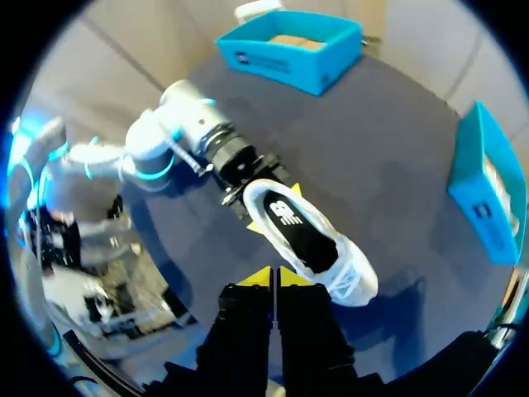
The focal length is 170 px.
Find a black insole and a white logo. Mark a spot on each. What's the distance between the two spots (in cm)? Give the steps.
Black insole: pixel (306, 239), depth ≈ 28.5 cm
White logo: pixel (282, 210), depth ≈ 30.5 cm
Gap across the image ≈ 6.2 cm
Depth gap = 30.5 − 28.5 = 2.0 cm
Total distance = √(gap across the image² + depth gap²) = √(6.2² + 2.0²) = 6.5 cm
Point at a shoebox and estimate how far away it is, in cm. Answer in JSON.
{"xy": [294, 61], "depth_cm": 30.4}
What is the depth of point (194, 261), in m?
0.37
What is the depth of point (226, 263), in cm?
35.2
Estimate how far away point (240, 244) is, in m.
0.35
